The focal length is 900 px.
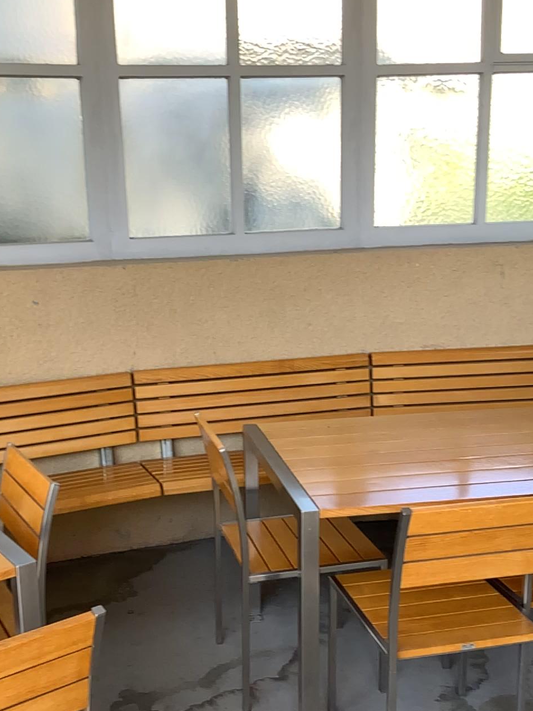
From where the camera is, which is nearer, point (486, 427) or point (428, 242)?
point (486, 427)

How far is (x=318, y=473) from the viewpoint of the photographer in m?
2.60

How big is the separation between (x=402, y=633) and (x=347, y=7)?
274 centimetres

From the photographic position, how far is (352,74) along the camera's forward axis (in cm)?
398

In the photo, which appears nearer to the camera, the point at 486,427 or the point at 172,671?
the point at 172,671

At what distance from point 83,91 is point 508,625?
8.67 ft

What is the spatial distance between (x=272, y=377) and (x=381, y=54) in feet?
4.87

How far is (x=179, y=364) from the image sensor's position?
12.7 ft

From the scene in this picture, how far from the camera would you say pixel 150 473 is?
139 inches

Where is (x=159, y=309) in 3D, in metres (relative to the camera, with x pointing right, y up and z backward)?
(-0.46, 0.19, -3.84)

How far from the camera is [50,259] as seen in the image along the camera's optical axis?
3693 mm

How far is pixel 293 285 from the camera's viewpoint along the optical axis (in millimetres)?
3999

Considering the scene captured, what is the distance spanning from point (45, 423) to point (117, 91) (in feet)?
4.63

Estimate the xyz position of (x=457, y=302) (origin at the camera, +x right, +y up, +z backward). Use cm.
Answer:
(87, 24, -414)

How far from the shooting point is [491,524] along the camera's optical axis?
216 centimetres

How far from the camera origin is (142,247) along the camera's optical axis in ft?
12.7

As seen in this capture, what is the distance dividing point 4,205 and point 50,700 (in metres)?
2.53

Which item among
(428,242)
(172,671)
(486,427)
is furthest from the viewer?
(428,242)

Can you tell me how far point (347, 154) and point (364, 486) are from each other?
6.49ft

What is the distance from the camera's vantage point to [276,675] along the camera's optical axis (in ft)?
9.57

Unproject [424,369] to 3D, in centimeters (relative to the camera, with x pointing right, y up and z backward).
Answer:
(72, -6, -411)

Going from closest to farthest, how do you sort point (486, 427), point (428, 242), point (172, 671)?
point (172, 671) < point (486, 427) < point (428, 242)
